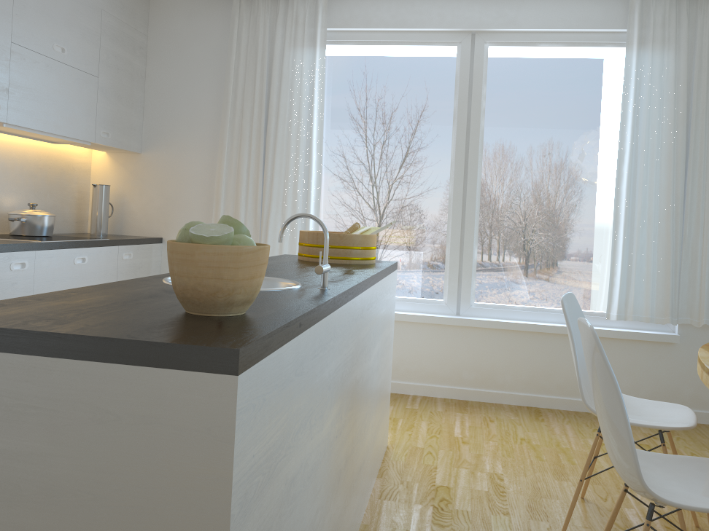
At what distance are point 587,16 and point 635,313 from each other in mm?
1916

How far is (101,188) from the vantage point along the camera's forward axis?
14.6ft

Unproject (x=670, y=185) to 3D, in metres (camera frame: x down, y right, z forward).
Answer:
(-0.49, 1.94, 3.95)

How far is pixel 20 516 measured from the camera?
3.45 feet

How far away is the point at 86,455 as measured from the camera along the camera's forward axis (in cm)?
103

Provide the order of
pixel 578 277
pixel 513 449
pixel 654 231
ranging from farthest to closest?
pixel 578 277
pixel 654 231
pixel 513 449

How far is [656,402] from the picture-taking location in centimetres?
270

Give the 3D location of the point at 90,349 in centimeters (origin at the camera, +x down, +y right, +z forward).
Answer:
(13, -41, 102)

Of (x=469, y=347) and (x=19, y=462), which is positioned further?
(x=469, y=347)

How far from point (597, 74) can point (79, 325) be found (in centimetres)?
394

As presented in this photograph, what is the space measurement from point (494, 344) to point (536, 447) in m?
0.92

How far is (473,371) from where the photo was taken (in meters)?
4.33

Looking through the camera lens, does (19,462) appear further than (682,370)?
No

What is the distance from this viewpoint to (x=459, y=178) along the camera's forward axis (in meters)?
4.33

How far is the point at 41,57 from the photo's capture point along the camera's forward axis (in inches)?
136

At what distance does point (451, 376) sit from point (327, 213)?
1.39 meters

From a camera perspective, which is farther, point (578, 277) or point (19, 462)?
point (578, 277)

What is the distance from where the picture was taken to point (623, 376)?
13.7 ft

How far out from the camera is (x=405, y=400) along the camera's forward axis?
4.25m

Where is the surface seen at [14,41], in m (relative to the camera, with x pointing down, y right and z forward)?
(-1.15, -1.75, 3.24)

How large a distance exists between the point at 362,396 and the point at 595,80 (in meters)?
2.94

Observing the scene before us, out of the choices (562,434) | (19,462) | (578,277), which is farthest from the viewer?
(578,277)

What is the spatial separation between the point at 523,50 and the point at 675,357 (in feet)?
7.22
